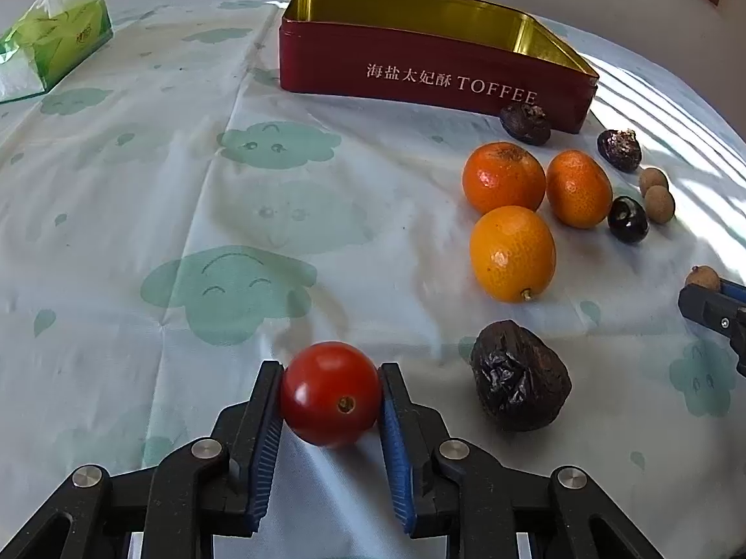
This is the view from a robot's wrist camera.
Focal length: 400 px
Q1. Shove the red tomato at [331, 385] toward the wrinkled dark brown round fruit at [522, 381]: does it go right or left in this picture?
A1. right

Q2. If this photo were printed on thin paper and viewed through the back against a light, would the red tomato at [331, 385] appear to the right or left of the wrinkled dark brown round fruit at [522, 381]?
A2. right

